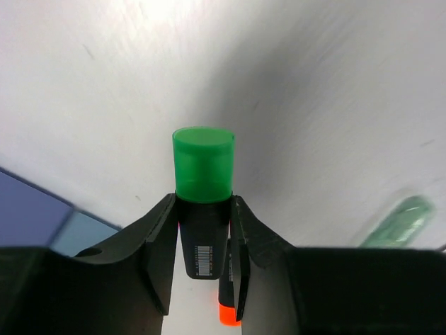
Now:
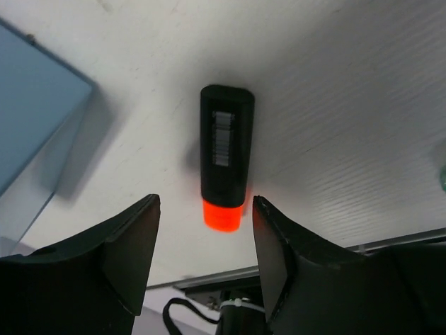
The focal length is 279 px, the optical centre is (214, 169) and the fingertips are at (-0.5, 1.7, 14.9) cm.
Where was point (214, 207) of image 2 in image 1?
[225, 308]
